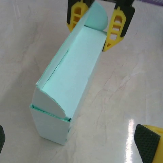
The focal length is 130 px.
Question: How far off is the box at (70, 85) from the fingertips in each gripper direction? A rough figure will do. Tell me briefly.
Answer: Should be 1 mm to the right, 11 mm up and 50 mm forward.

